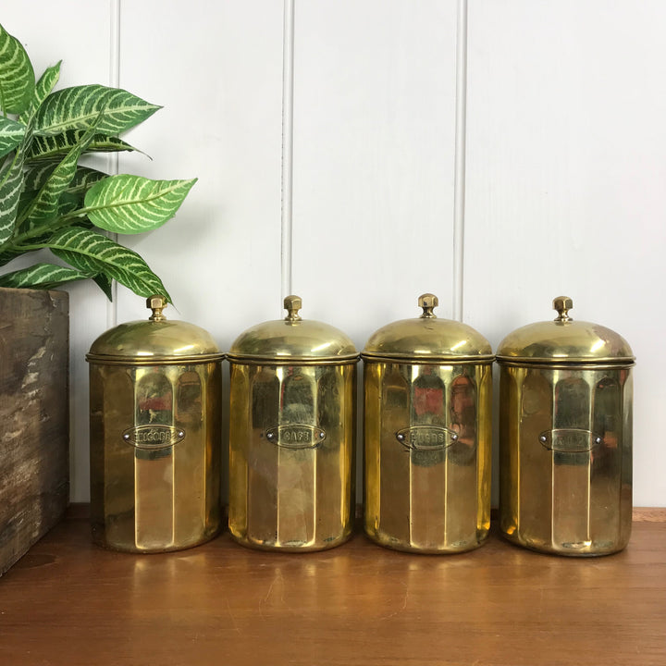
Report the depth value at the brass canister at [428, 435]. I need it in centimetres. 63.6
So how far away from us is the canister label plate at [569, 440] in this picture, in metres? 0.637
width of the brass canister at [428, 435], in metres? 0.094
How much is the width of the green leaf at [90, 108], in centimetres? 3.9
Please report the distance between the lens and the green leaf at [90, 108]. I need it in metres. 0.696
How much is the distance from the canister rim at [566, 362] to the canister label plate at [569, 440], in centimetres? 5.9
